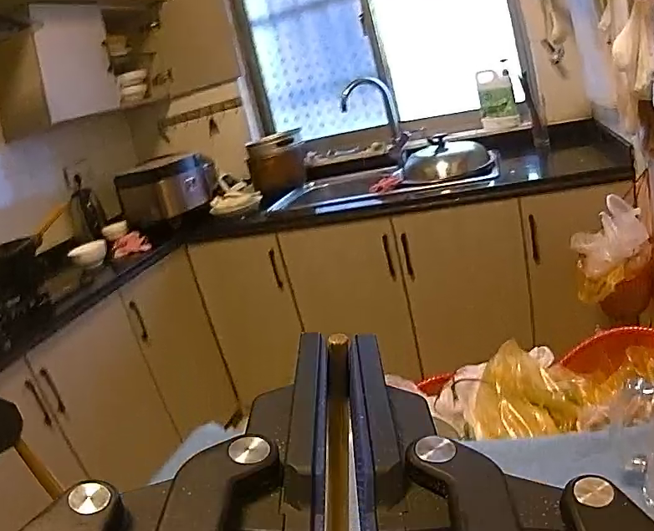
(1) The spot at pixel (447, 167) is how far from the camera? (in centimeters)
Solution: 152.9 cm
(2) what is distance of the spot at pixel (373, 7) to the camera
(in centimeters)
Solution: 184.1 cm
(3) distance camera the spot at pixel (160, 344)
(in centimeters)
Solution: 156.1 cm
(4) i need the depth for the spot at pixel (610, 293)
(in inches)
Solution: 43.9 in
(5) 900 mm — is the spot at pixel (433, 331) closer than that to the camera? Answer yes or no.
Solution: No
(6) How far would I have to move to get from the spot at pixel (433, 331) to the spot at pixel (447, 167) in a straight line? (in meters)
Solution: 0.507 m
